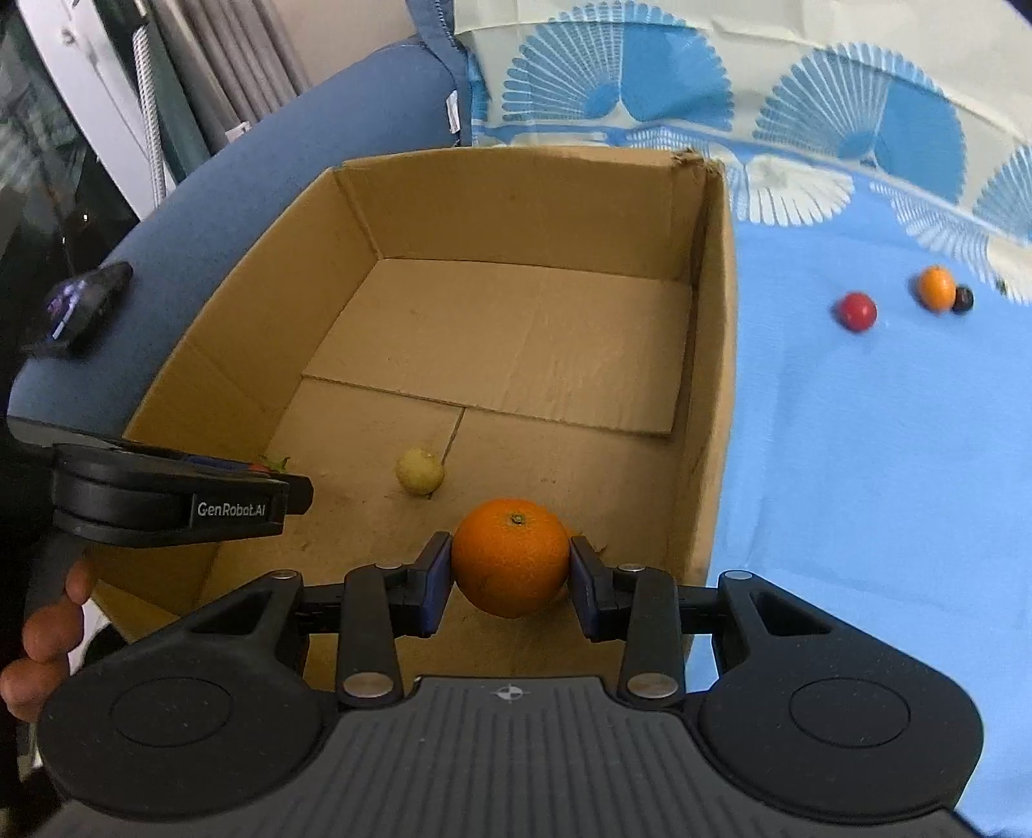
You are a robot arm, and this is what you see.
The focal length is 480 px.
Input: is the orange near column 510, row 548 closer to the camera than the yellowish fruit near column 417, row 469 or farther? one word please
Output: Closer.
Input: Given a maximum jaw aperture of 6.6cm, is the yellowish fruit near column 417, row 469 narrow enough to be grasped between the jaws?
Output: Yep.
